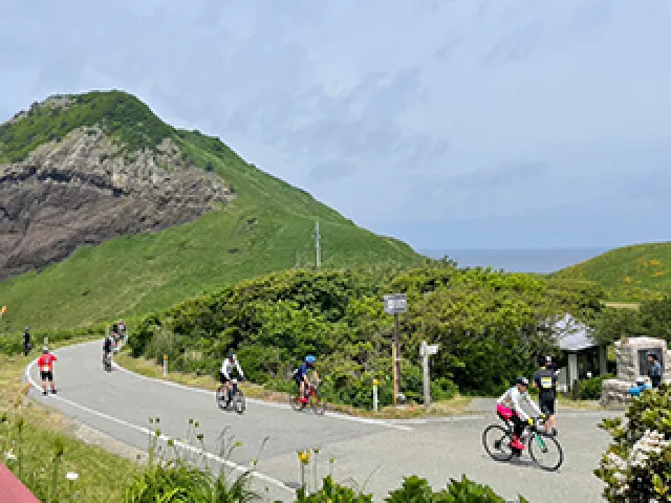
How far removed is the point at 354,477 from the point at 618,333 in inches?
577

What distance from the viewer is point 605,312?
22.3 meters

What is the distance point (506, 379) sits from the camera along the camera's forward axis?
1977 centimetres

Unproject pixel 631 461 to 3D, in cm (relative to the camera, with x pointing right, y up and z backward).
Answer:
(229, -163, -453)

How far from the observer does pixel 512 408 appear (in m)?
10.5

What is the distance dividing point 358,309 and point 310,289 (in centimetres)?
278

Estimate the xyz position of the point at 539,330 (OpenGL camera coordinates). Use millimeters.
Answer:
(7326, -2844, -21016)

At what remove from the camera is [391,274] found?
99.0ft

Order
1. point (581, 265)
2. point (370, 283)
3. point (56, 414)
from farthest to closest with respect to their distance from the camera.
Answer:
1. point (581, 265)
2. point (370, 283)
3. point (56, 414)

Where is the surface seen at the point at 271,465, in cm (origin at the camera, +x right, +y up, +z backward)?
(-118, -393, -1072)

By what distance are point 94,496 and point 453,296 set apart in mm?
17938

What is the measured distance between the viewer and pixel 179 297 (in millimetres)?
62719

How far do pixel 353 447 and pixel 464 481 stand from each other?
7.55 metres

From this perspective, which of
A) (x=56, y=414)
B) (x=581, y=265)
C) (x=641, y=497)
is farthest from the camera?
(x=581, y=265)

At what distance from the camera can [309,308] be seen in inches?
994

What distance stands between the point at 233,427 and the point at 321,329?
29.2 feet

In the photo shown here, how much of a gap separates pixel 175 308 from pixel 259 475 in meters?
21.0

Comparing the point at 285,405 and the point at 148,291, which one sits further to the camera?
the point at 148,291

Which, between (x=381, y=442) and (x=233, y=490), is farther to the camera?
(x=381, y=442)

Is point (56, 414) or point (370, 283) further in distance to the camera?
point (370, 283)

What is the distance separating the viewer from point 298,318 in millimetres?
22828

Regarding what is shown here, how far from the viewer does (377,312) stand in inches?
914

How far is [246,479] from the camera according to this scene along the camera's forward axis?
6.75 meters
